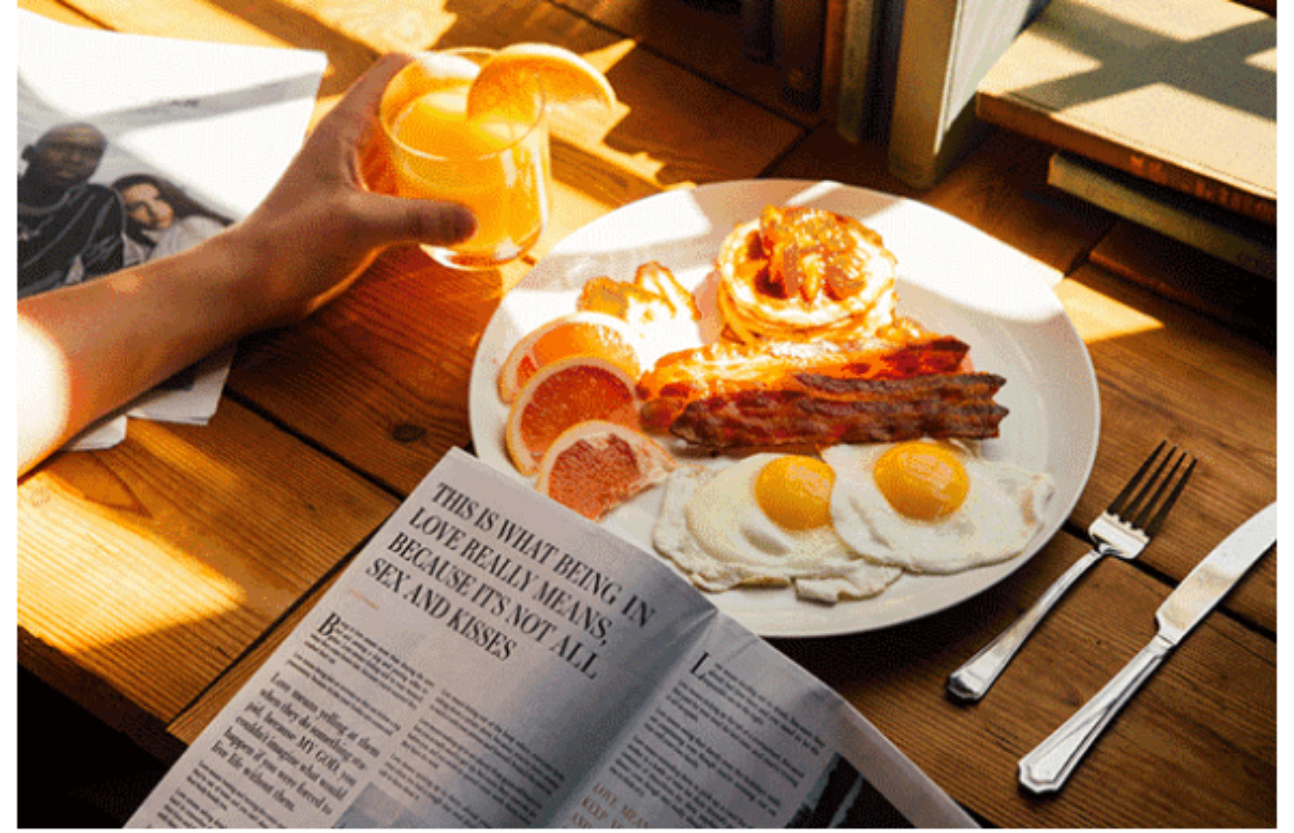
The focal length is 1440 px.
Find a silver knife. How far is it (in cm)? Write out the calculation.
Location: (1144, 662)
Endpoints: (1028, 788), (1275, 505)
Size in pixels = sqrt((1275 - 1028)**2 + (788 - 505)**2) = 376 px
Real size ~ 15.8 cm
Depth = focal length * real size / size in pixels = 1440 * 15.8 / 376 = 60.5 cm
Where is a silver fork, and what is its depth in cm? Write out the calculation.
Location: (1106, 542)
Endpoints: (956, 696), (1185, 454)
Size in pixels = sqrt((1185 - 956)**2 + (696 - 454)**2) = 333 px
Real size ~ 14.6 cm
Depth = focal length * real size / size in pixels = 1440 * 14.6 / 333 = 63.1 cm
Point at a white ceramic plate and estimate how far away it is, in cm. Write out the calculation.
Location: (925, 288)
Endpoints: (509, 293), (1097, 417)
Size in pixels = sqrt((1097 - 509)**2 + (417 - 293)**2) = 601 px
Real size ~ 29.0 cm
Depth = focal length * real size / size in pixels = 1440 * 29.0 / 601 = 69.5 cm
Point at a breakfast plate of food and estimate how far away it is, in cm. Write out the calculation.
Location: (797, 400)
Endpoints: (479, 348), (1093, 447)
Size in pixels = sqrt((1093 - 479)**2 + (447 - 348)**2) = 622 px
Real size ~ 28.3 cm
Depth = focal length * real size / size in pixels = 1440 * 28.3 / 622 = 65.5 cm
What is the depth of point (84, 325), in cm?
67.8
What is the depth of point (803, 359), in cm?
67.8
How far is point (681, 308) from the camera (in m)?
0.705
